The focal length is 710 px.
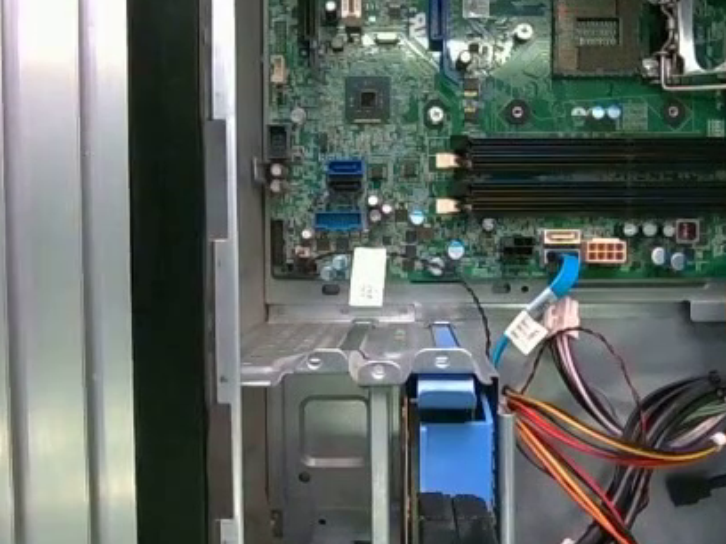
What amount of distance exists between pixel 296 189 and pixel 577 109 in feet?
0.461

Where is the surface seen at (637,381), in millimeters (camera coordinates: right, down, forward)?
(138, 55, 346)

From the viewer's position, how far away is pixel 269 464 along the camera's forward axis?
362 millimetres

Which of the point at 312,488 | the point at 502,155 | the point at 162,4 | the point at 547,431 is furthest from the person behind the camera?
the point at 312,488

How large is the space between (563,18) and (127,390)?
287mm

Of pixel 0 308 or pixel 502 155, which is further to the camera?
pixel 0 308

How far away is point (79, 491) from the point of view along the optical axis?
376mm

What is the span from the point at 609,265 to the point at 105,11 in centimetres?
28.2

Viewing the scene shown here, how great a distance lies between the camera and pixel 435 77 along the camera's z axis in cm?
33.4

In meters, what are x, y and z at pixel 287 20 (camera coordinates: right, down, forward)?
(-0.036, -0.121, 0.337)

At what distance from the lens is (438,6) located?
32.8 centimetres

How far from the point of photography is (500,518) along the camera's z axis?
8.30 inches

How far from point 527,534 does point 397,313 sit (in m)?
0.132

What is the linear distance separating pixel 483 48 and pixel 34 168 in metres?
0.235

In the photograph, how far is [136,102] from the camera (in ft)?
0.607

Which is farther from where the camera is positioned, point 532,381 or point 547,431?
point 532,381

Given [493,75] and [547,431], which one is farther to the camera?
[493,75]

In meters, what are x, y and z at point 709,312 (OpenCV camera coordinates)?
(0.169, 0.020, 0.333)

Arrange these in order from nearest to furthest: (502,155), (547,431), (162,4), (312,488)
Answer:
(162,4), (547,431), (502,155), (312,488)

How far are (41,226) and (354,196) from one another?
165 millimetres

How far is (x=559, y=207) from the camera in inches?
12.86

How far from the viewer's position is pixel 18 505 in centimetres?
37.8

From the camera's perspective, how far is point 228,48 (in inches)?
7.47
